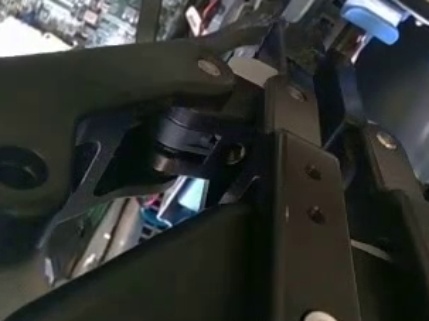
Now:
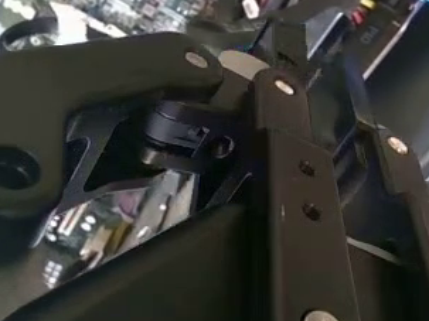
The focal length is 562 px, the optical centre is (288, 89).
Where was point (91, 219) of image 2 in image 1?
hidden
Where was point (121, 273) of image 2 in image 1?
on the gripper
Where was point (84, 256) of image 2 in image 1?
hidden
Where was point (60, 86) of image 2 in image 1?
on the gripper
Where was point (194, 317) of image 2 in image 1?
on the gripper
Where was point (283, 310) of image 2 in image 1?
on the gripper
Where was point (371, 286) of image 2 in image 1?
on the gripper
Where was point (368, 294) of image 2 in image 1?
on the gripper
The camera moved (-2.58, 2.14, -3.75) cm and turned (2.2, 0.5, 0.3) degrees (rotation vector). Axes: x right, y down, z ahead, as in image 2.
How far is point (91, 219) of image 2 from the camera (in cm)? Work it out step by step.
Same point in image 1: hidden, so can't triangulate
Depth ≈ 42.4 cm
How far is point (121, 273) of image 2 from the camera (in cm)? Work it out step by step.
Same point in image 1: it moves with the camera, so can't triangulate
Depth ≈ 6.8 cm
